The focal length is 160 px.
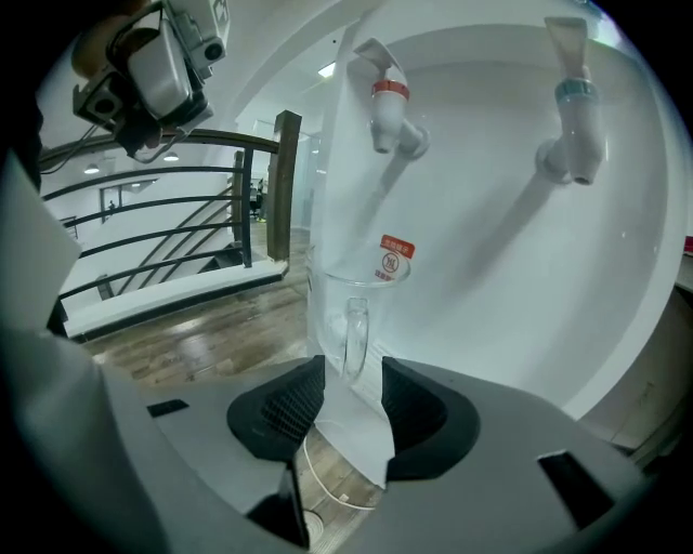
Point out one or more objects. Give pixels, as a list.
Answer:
- red tap (387,108)
- white water dispenser (487,249)
- clear glass cup (349,299)
- blue tap (571,119)

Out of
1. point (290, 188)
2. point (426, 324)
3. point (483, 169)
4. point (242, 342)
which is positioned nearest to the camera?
point (483, 169)

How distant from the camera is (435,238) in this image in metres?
0.11

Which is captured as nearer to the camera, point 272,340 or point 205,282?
point 272,340

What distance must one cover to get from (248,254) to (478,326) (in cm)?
126.7

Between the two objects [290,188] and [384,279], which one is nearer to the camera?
[384,279]

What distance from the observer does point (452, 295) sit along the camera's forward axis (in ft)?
0.36

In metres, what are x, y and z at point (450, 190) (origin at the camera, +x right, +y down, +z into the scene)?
(0.070, -0.062, 0.097)

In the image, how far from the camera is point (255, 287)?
3.407 ft

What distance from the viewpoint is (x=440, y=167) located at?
0.318 feet

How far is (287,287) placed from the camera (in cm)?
112.5

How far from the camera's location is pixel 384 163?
0.412 feet

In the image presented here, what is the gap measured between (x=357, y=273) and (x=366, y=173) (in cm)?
9.8

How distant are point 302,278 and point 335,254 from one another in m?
1.16

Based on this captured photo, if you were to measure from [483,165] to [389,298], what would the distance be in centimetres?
12.8

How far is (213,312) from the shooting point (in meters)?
0.74

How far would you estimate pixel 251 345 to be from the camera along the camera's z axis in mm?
622

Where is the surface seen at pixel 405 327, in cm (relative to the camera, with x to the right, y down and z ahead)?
(4.9, 4.3, 14.2)
